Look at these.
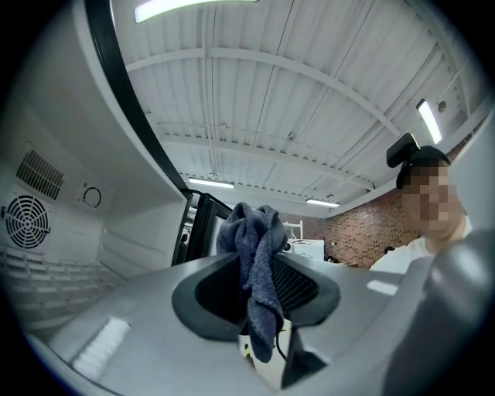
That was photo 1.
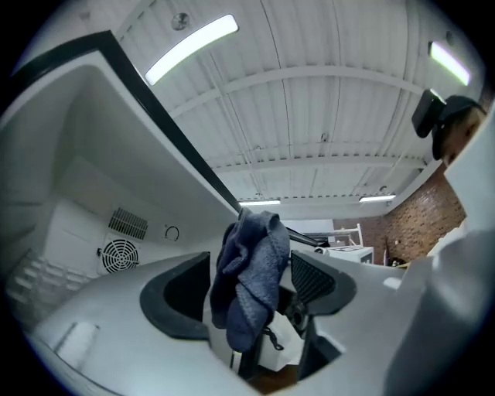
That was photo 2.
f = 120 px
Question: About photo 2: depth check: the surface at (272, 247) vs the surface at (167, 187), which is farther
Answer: the surface at (167, 187)

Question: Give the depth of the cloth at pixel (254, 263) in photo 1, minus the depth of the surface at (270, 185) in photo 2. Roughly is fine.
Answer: -295 centimetres

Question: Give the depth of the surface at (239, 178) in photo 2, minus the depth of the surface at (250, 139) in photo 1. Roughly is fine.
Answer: 78 centimetres

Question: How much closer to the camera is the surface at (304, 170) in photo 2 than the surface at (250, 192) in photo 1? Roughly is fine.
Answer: 122 centimetres

